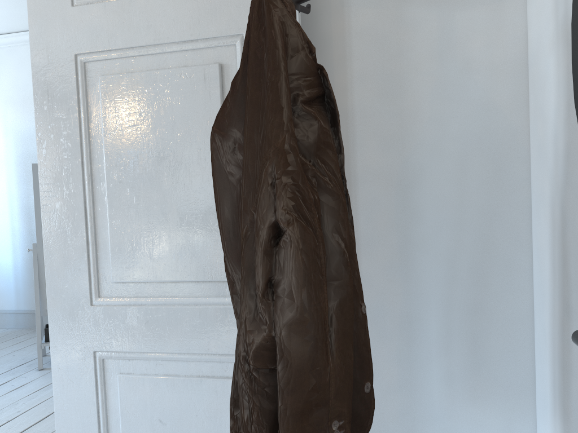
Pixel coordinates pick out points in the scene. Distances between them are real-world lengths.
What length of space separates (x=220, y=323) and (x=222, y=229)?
1.31 ft

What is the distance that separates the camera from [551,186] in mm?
930

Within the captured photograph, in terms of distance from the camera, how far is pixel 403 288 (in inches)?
44.9

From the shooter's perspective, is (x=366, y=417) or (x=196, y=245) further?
(x=196, y=245)

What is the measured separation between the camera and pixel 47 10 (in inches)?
47.3

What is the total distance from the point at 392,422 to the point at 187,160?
77 cm

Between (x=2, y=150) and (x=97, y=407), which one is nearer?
(x=97, y=407)

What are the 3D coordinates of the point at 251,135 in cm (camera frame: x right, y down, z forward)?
(-5, -13, 73)

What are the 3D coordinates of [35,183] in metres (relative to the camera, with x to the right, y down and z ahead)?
(-1.90, -0.32, 3.74)

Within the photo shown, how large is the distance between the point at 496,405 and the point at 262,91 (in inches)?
34.0

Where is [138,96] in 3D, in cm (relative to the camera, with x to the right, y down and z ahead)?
(-35, -30, 116)

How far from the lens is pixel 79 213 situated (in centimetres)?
121

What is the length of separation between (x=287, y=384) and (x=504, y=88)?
2.61ft

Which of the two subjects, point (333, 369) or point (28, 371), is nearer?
point (333, 369)

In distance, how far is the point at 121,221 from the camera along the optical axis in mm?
1189

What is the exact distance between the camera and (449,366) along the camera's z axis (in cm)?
113

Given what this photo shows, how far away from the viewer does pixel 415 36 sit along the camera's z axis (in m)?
1.10

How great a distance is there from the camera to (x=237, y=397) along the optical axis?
30.5 inches

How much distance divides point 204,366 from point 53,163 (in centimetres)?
61

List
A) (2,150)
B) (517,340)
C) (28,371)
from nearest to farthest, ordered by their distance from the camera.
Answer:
(517,340) < (28,371) < (2,150)

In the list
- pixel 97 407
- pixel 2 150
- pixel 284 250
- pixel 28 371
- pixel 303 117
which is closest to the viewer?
pixel 284 250

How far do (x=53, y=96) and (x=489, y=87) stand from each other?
1009 mm

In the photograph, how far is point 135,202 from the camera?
1.18 m
